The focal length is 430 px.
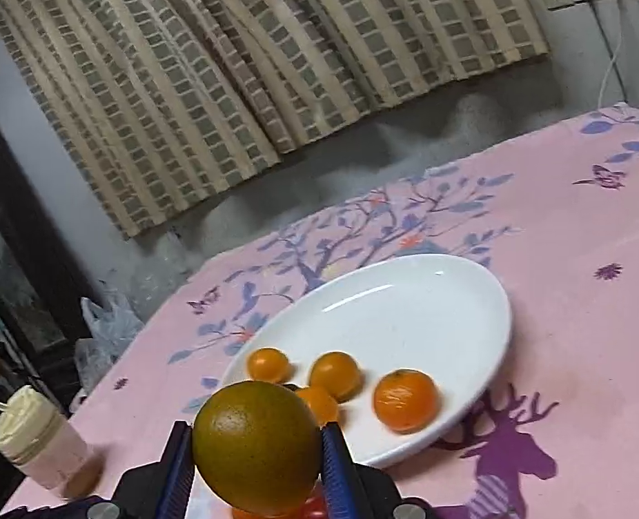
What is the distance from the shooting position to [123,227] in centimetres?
136.6

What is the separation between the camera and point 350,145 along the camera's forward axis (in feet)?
3.805

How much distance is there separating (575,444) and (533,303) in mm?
143

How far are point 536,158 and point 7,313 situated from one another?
207.1cm

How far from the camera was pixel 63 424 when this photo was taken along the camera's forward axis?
357 millimetres

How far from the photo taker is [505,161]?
588mm

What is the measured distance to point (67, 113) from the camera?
122.5 cm

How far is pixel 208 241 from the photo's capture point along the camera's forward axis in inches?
55.72

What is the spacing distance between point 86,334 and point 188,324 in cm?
119.7

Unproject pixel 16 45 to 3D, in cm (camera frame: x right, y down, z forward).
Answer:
(-103.5, -84.3, 111.4)

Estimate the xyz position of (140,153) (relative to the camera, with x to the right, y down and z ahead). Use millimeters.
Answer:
(-547, -350, 1227)

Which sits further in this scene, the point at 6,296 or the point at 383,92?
the point at 6,296

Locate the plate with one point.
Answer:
(475, 367)

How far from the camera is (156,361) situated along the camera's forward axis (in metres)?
0.558

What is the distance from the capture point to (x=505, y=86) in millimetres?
976

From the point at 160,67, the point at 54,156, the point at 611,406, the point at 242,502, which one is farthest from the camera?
the point at 54,156

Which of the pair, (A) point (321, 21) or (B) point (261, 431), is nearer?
(B) point (261, 431)

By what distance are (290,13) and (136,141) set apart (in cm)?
63.2

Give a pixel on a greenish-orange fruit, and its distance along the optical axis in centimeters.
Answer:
[255, 446], 10.2 centimeters
